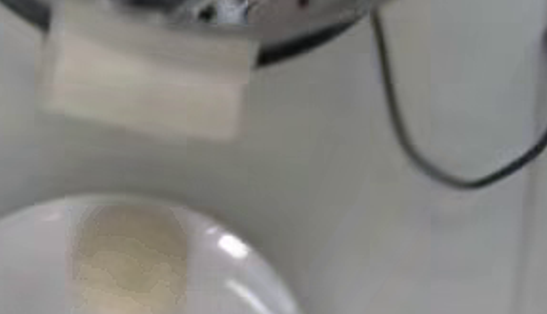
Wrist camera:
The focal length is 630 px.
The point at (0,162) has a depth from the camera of 41 centimetres.
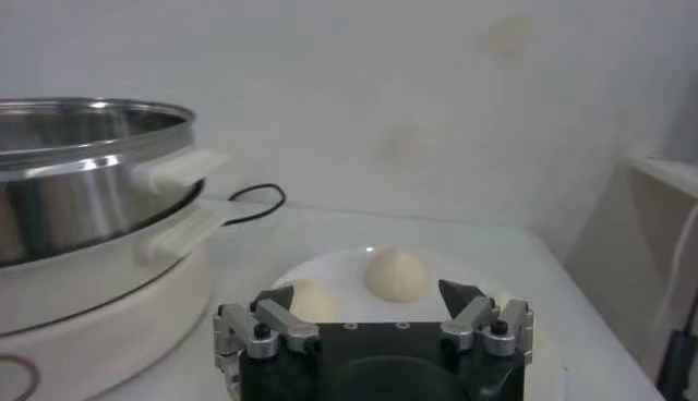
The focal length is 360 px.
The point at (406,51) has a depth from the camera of 58 centimetres.
